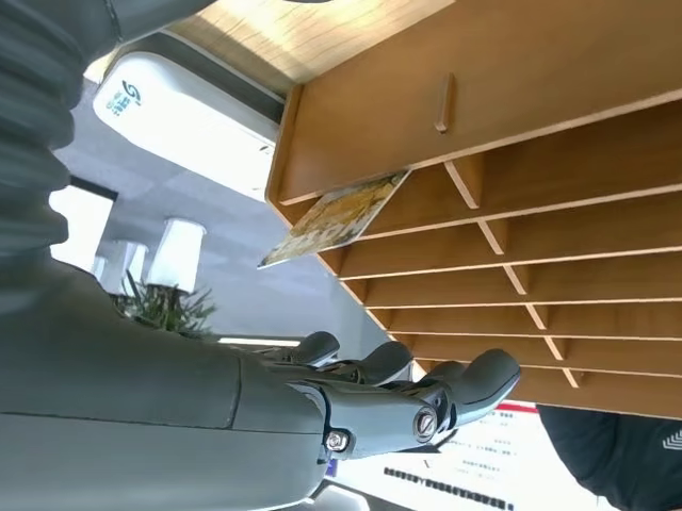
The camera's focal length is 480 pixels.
Please identify which of the spot at column 581, row 35 and the spot at column 674, row 369 is nearest the camera.
Answer:
the spot at column 581, row 35
Which is closer: the spot at column 394, row 319, the spot at column 595, row 266?
Answer:
the spot at column 595, row 266
Of the spot at column 589, row 38 and the spot at column 420, row 348, which is a longer way from the camera?
Answer:
the spot at column 420, row 348
